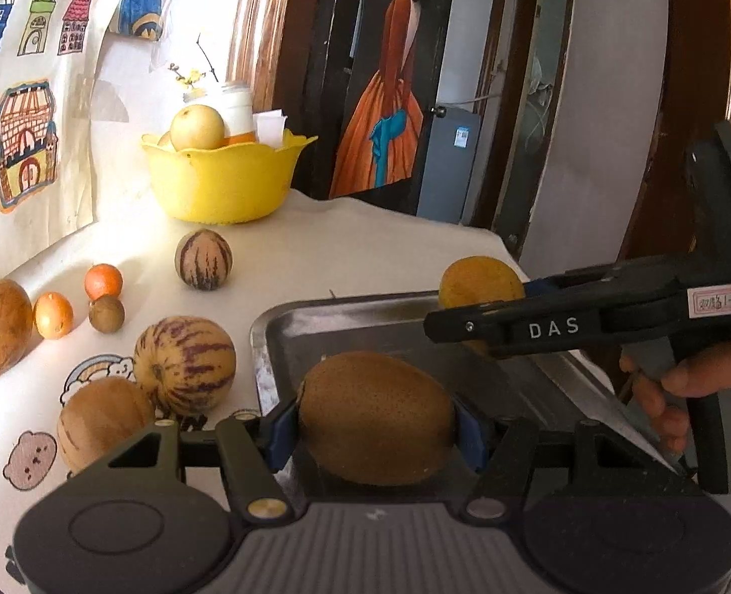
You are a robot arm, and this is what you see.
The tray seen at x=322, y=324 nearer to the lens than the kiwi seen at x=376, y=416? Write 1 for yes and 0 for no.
0

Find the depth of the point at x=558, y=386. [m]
0.217 m.

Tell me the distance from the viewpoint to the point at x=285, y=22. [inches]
16.2 in.

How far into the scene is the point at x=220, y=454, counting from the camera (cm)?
8.3 cm.

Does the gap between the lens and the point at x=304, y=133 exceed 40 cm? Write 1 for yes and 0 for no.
1

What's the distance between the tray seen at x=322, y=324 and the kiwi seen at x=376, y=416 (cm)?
13.6 cm.

